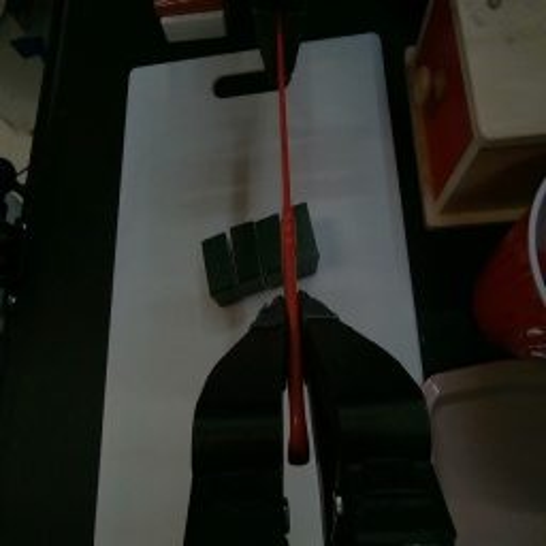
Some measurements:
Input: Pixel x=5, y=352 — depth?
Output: approximately 29.8 centimetres
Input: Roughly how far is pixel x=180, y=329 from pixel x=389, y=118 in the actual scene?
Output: approximately 23.9 centimetres
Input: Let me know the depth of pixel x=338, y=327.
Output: approximately 10.4 centimetres
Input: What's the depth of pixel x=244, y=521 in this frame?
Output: approximately 6.6 centimetres
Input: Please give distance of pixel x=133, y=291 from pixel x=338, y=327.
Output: approximately 24.5 centimetres
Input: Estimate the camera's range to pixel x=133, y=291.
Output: approximately 30.0 centimetres
